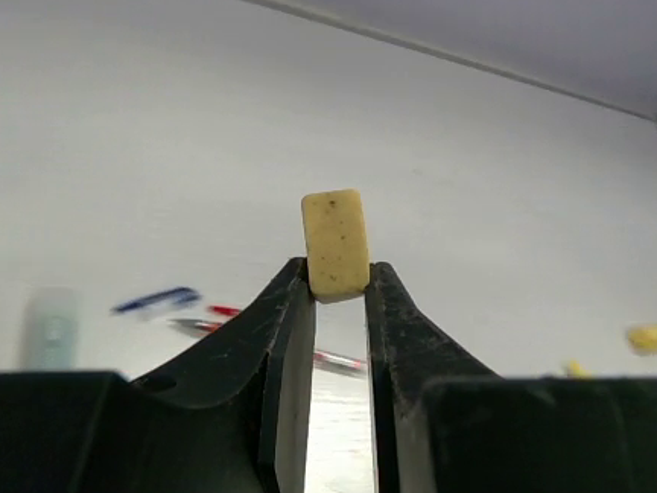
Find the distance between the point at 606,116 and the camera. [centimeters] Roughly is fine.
Approx. 80 cm.
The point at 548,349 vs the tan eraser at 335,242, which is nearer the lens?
The tan eraser at 335,242.
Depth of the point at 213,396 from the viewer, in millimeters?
Approx. 70 mm.
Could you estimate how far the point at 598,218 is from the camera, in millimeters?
Approx. 645 mm.
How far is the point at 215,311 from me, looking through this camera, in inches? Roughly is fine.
Approx. 16 in.
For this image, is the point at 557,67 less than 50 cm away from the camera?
No.
